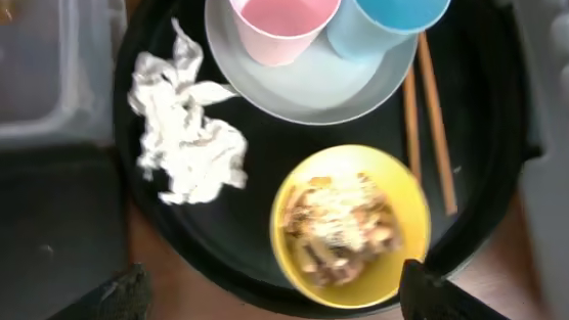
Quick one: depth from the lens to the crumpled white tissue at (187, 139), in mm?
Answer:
Roughly 262 mm.
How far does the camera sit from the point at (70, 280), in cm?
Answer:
Roughly 26.0 cm.
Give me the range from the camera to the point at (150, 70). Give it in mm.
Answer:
Roughly 261 mm.
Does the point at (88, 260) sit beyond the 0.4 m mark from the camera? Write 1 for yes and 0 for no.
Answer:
0
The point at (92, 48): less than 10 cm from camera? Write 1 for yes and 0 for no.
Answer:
0
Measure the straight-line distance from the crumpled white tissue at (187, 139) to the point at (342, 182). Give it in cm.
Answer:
Roughly 13.4 cm.
